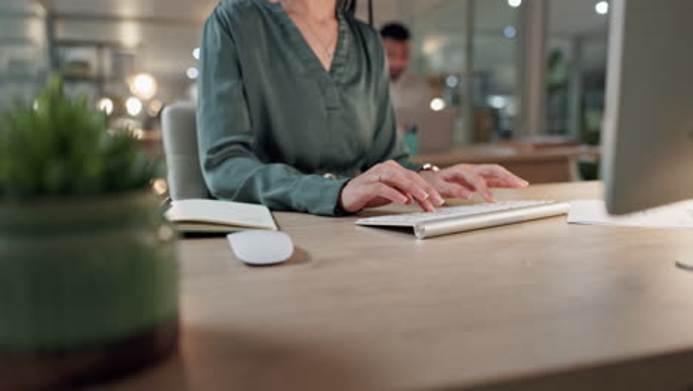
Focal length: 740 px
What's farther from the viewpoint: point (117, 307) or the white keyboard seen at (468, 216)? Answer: the white keyboard seen at (468, 216)
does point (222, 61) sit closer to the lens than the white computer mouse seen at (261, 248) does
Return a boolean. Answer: false
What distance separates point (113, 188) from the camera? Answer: 56.1 cm
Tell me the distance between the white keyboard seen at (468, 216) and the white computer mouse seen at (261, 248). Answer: 30.4 cm
